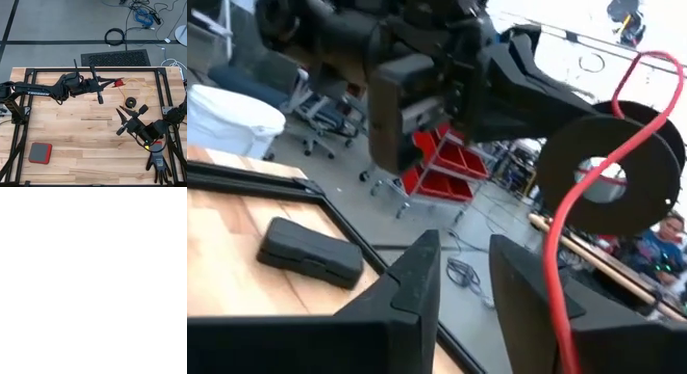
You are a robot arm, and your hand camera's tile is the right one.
### which way to nudge the arm for the round black reel at x=652, y=177, left or right
right

### Distance from the jaw tips to the round black reel at x=652, y=177 along the approach axis in inches? Roughly is fine.
2 inches

